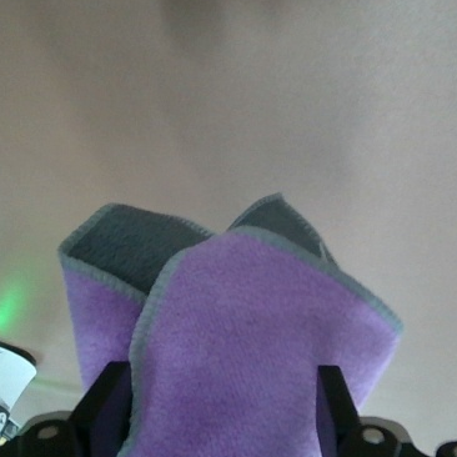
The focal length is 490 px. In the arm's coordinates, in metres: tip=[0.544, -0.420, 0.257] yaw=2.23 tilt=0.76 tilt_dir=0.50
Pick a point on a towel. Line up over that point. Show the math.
Towel: at (237, 352)
Spot straight below the gripper: (290, 36)
Error right in the picture ≈ 0.004 m
Error up in the picture ≈ 0.018 m (as if seen from straight overhead; perspective puts the point's pixel below the landing spot)
Picture right, in the arm's axes = (cos(yaw), sin(yaw)) = (cos(2.23), sin(2.23)) = (-0.612, 0.790)
Picture up, in the arm's axes = (-sin(yaw), cos(yaw)) = (-0.790, -0.612)
Move = error right × picture right + error up × picture up = 0.004 × (-0.612, 0.790) + 0.018 × (-0.790, -0.612) = (-0.017, -0.008) m
Goal = tip + move = (0.544, -0.420) + (-0.017, -0.008) = (0.527, -0.428) m
Length of the move = √((-0.017)² + (-0.008)²) = 0.019 m
Lined up before the move (within 0.02 m)? 0.019 < 0.02, so yes
